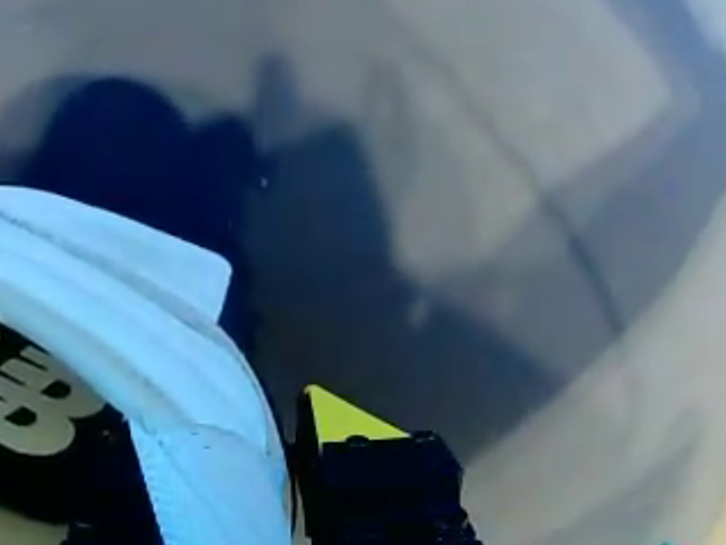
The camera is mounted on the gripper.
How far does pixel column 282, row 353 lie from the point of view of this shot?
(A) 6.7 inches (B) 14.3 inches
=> A
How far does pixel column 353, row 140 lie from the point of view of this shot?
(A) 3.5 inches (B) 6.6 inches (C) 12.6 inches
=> B
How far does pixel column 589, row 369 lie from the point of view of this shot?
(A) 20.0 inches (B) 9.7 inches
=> B
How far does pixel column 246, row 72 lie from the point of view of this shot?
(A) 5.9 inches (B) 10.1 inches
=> A
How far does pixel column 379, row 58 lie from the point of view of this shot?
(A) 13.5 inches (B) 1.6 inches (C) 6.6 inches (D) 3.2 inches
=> C
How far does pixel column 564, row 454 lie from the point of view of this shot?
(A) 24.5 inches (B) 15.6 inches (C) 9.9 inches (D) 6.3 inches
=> C
